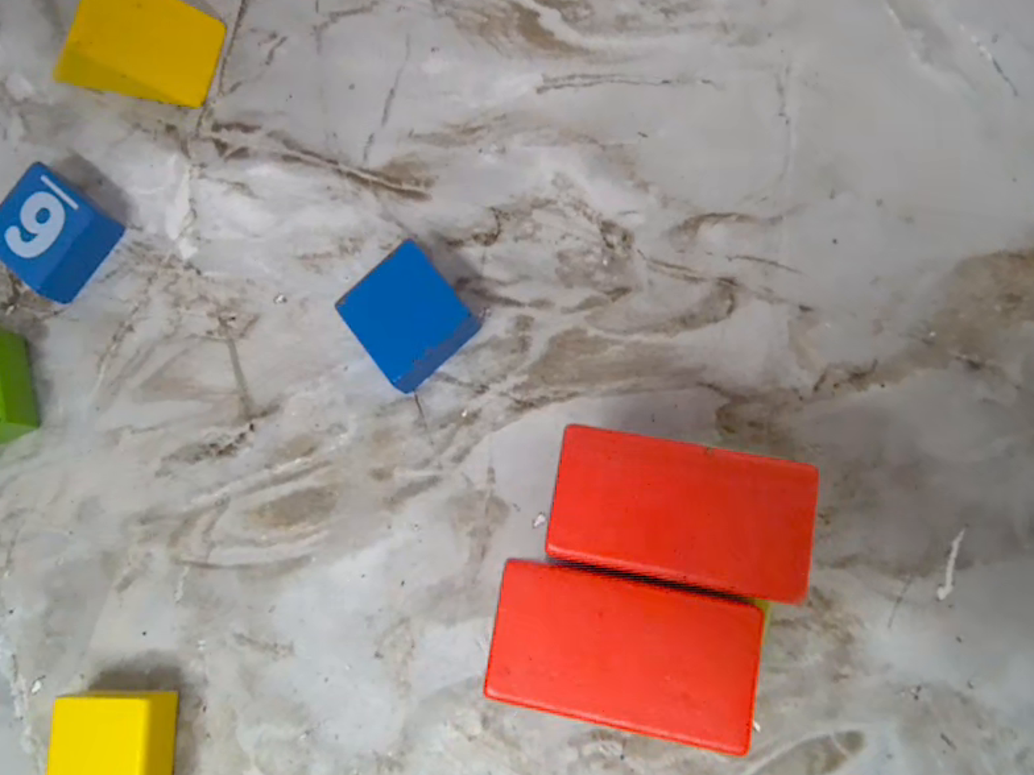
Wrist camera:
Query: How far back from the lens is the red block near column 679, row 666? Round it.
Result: 19 centimetres
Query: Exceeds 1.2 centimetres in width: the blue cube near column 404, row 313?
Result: yes
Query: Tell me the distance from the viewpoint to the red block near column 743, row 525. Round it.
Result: 20 centimetres
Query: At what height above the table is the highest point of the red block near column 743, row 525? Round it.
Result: 5 centimetres
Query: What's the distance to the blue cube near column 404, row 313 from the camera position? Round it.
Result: 25 centimetres
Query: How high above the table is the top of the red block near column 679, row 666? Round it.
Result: 5 centimetres
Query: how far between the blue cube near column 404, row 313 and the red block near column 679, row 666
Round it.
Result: 12 centimetres
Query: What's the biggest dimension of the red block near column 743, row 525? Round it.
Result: 6 centimetres
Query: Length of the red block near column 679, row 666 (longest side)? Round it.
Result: 6 centimetres
